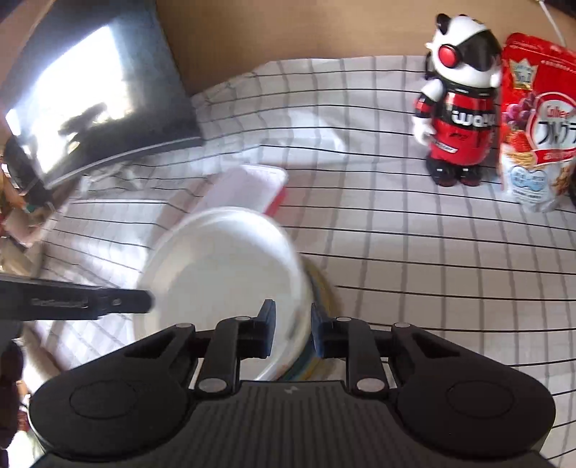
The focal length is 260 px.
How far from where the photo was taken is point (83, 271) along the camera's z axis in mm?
415

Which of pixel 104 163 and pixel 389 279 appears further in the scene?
pixel 104 163

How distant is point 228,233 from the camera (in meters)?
0.179

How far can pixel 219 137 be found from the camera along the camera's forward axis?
0.460 metres

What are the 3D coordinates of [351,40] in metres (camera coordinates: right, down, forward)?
(0.087, -0.296, 0.304)

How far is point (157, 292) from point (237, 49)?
0.396 meters

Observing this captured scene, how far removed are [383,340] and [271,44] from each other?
17.02 inches

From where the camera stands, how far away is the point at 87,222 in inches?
17.73

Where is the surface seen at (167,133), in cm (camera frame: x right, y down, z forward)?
(-20.7, -18.2, 38.5)

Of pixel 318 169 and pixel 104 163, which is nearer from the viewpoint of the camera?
pixel 318 169

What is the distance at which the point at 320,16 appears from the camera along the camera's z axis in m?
0.283

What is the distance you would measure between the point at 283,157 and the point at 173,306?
1.009 feet

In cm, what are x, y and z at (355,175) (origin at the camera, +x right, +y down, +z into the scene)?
(9.6, -10.3, 39.3)

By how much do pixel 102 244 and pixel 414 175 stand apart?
0.544 m

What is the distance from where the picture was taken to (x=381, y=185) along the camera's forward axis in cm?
36.9

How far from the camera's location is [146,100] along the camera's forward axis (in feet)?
1.114

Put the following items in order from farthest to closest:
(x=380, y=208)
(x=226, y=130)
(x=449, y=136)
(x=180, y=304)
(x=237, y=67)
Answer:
(x=226, y=130)
(x=237, y=67)
(x=380, y=208)
(x=449, y=136)
(x=180, y=304)

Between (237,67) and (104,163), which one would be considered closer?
(237,67)

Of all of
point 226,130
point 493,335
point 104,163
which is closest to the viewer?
point 493,335

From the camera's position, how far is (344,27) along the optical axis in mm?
290

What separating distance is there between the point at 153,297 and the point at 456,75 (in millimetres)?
362

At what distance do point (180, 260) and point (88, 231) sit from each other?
1.394ft

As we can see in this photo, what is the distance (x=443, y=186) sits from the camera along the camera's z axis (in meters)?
0.342
